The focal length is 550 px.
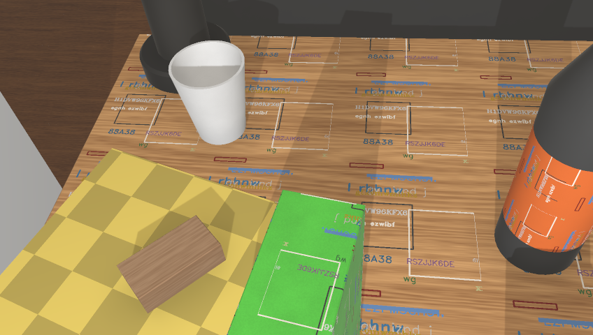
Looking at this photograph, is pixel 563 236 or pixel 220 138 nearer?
pixel 563 236

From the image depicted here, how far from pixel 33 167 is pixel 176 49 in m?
0.538

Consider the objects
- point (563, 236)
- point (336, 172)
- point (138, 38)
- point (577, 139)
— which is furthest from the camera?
point (138, 38)

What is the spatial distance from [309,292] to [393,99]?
1.413 ft

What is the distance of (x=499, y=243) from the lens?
52.8cm

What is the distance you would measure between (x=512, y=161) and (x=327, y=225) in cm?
36.0

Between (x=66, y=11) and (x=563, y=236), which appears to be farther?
(x=66, y=11)

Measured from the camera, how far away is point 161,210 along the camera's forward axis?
23.30 inches

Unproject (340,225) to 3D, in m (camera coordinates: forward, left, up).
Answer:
(0.320, -0.026, -0.034)

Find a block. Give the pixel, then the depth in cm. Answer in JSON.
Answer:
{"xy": [172, 263], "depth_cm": 51.2}

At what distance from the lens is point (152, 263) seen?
514 mm

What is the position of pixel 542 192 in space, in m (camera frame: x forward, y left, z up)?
(0.438, -0.197, -0.020)

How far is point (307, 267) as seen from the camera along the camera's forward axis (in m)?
0.303

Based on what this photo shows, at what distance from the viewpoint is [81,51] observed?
6.033ft

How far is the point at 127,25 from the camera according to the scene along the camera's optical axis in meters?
1.918

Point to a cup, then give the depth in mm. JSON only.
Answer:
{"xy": [215, 102], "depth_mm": 587}

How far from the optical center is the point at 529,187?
1.474 feet

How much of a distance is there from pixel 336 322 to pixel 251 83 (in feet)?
1.566

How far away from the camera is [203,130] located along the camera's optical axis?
634 mm
